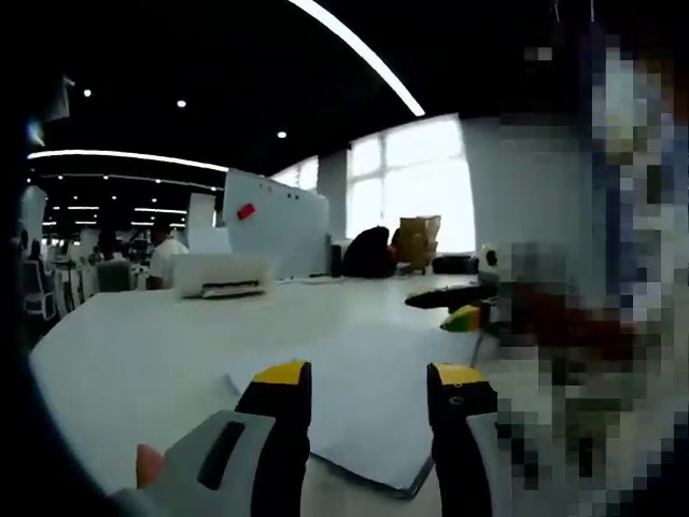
the whiteboard at pixel (275,226) camera range ... 51 inches
farther-by the spot at pixel (379,134) vs the spot at pixel (431,253) ... 45 inches
nearer item, the white printer at pixel (221,275) vs the spot at pixel (373,421) ... the spot at pixel (373,421)
more remote of the spot at pixel (206,303) and the spot at pixel (443,348) ... the spot at pixel (206,303)
viewer distance to the spot at pixel (315,403) ... 7 inches
the spot at pixel (393,284) z-depth ... 42 inches
the whiteboard at pixel (275,226) distance from the white printer at pixel (221,275) ... 26 inches
